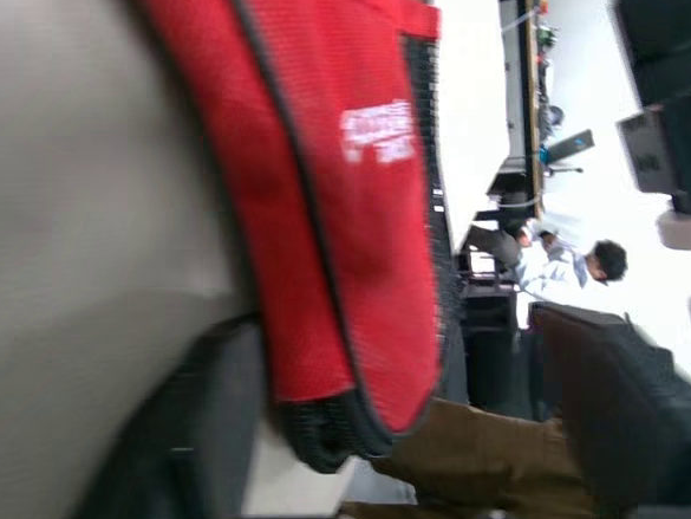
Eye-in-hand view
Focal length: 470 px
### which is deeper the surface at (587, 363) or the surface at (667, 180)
surface at (667, 180)

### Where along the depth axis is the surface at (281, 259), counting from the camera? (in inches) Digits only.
3.6

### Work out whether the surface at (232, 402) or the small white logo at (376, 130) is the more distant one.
small white logo at (376, 130)

